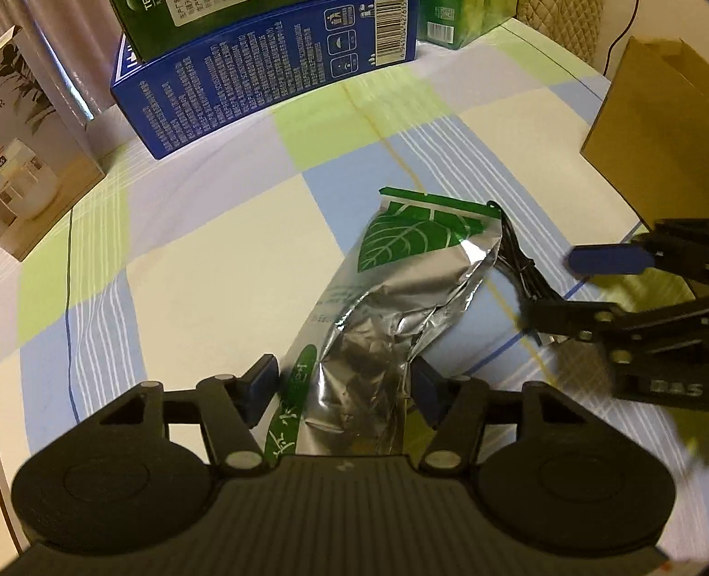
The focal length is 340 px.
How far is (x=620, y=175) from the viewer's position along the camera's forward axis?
0.693 ft

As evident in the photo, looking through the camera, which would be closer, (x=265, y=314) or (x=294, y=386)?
(x=294, y=386)

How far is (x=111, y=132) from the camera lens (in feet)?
0.925

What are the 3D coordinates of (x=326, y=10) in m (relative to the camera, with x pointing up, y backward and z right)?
(0.226, -0.211, -0.021)

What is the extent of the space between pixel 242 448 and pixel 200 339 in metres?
0.141

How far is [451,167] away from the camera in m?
0.233

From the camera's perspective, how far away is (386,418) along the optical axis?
0.125 m

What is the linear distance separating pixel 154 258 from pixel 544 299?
0.819ft

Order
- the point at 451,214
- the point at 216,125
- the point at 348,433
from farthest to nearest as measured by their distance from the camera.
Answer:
the point at 216,125
the point at 451,214
the point at 348,433

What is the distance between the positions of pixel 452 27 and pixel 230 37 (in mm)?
244

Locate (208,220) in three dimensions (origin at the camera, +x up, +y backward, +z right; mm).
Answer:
(47, -222, -103)

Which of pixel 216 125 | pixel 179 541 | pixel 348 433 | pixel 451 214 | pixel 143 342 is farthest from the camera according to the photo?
pixel 216 125

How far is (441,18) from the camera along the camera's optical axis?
0.922 feet

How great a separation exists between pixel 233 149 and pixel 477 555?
287 mm

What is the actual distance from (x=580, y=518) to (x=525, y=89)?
0.371 metres

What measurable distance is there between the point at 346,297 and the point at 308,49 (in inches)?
9.21

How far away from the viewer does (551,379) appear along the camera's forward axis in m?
0.170

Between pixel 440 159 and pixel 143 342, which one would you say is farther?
pixel 440 159

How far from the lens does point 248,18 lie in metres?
0.191

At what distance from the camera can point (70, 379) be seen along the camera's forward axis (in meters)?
0.175

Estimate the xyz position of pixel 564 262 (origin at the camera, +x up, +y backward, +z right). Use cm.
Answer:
(1.7, -19.9, 14.2)

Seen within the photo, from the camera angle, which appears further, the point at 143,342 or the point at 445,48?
the point at 445,48

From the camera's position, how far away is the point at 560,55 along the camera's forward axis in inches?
12.62
